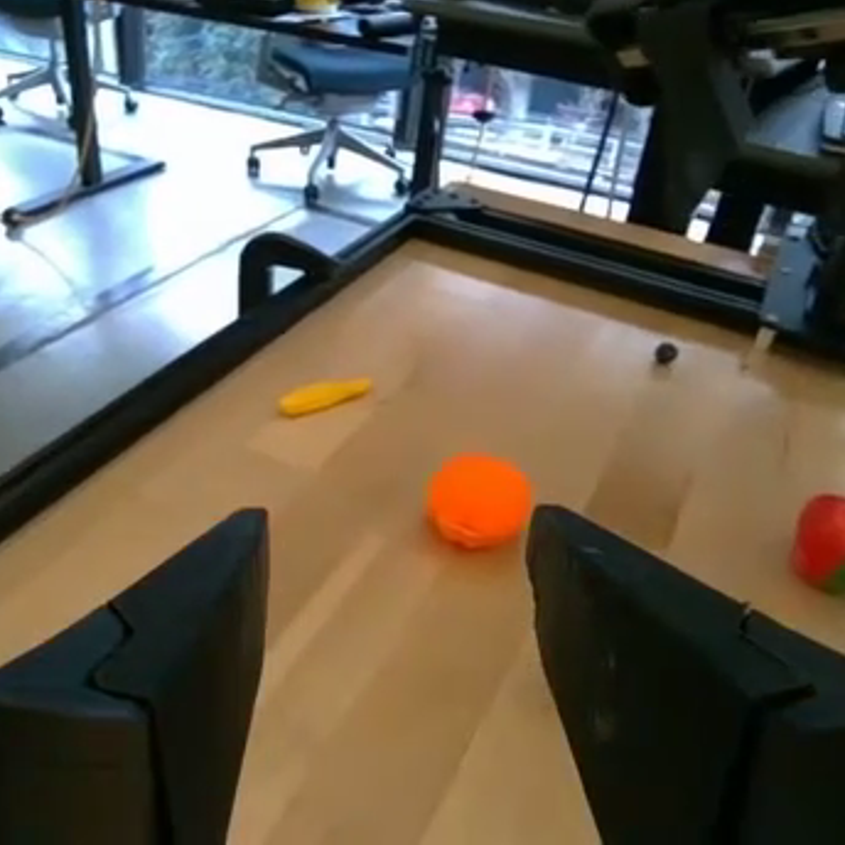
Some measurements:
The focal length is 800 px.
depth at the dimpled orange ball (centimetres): 40
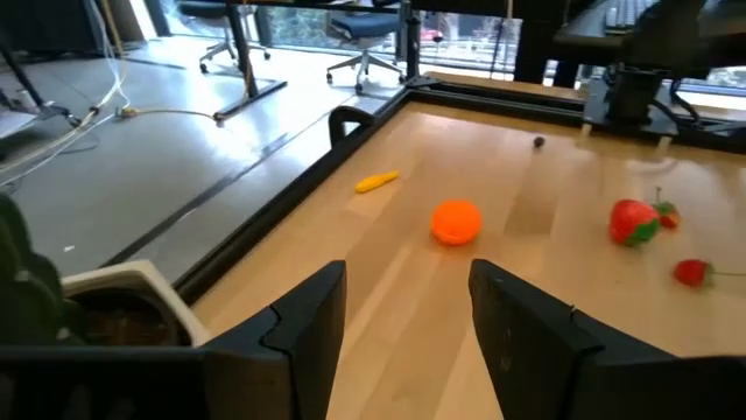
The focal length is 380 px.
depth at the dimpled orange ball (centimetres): 40
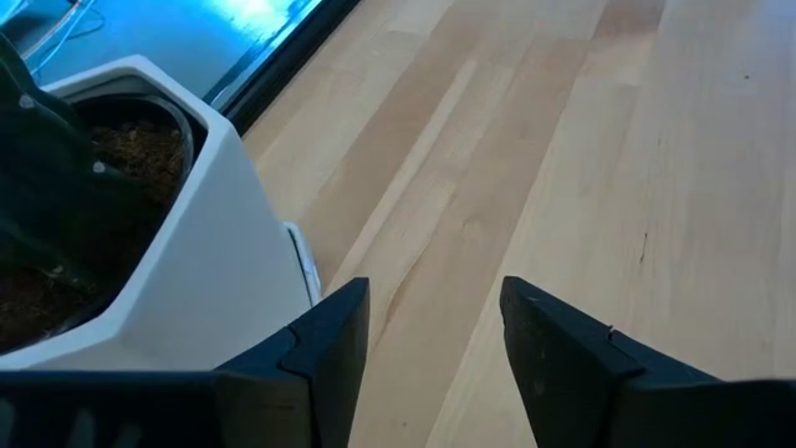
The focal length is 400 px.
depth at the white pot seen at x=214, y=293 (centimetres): 14
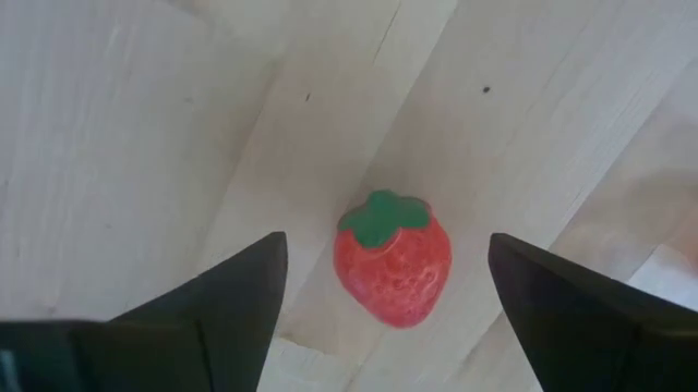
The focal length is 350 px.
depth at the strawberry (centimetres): 11
